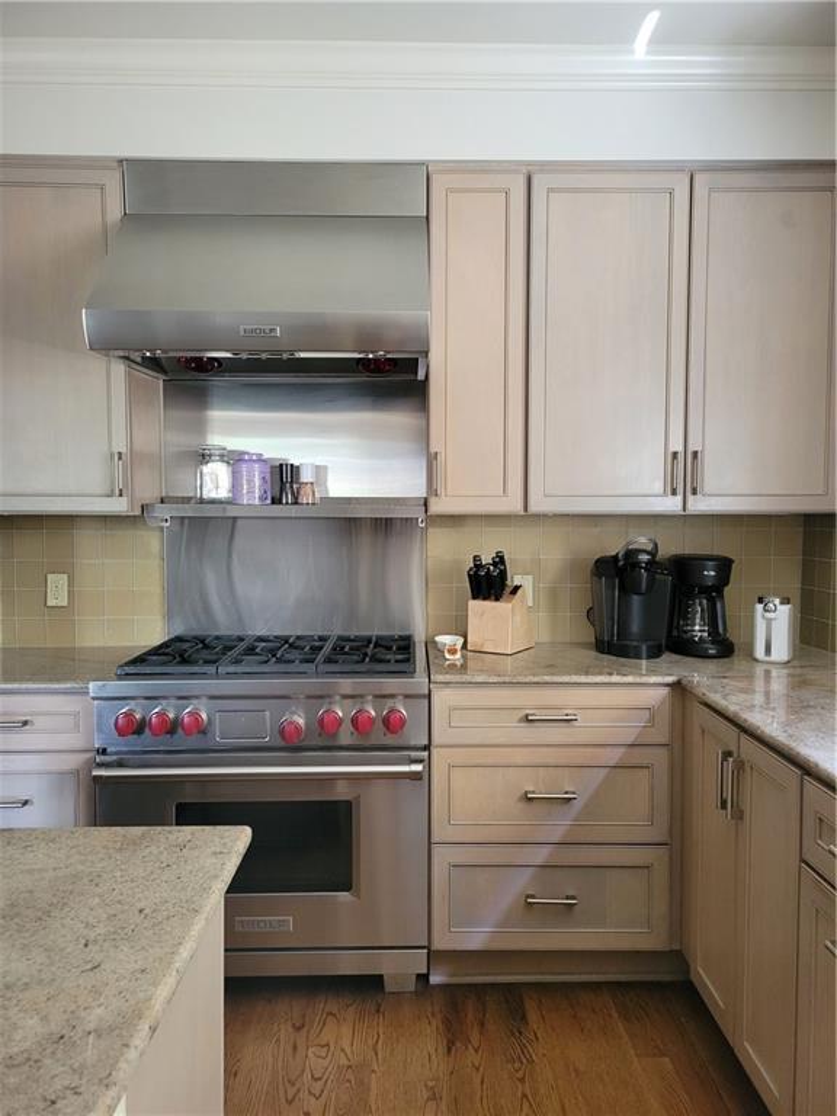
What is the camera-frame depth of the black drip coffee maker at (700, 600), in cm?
258.2
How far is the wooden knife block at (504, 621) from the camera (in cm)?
257.0
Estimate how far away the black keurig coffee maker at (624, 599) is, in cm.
250.4
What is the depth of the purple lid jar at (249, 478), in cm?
260.4
